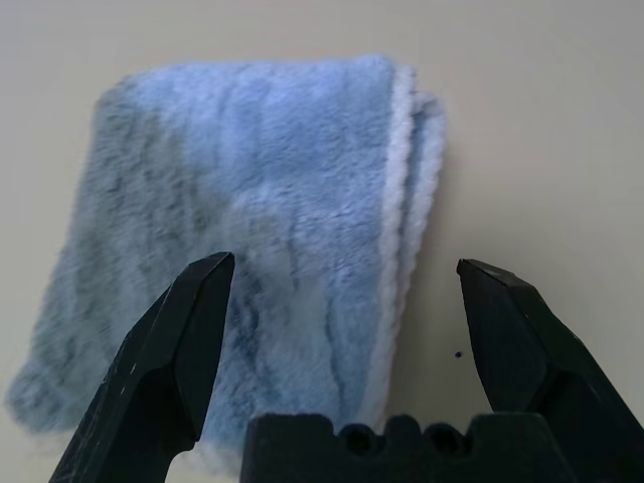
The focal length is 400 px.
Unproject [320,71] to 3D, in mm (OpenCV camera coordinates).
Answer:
(1, -55, 129)

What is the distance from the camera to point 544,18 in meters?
0.200

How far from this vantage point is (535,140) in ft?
0.585

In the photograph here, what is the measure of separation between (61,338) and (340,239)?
101mm

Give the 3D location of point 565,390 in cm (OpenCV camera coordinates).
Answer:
(4.8, 2.9, 7.6)

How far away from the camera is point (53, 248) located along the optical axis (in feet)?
0.570

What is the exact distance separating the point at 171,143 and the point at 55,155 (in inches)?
3.83

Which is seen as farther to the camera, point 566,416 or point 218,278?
point 218,278

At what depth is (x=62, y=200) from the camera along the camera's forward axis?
18.1 cm

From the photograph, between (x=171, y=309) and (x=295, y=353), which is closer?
(x=171, y=309)

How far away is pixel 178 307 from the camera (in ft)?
0.286

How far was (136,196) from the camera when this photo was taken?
13.4 centimetres

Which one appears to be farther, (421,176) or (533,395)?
(421,176)

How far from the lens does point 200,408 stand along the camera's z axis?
0.089 metres

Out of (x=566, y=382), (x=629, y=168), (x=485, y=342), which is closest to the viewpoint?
(x=566, y=382)

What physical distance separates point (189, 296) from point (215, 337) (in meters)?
0.017

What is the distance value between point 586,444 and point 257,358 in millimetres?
85

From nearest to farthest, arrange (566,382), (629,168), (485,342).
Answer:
(566,382)
(485,342)
(629,168)

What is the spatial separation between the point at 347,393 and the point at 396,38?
17.4 cm

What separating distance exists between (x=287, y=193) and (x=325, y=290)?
3.2 centimetres

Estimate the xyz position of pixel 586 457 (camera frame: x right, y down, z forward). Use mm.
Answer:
(49, 39, 71)

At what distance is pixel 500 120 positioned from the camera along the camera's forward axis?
0.600 ft

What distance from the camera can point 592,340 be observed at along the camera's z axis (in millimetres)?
150
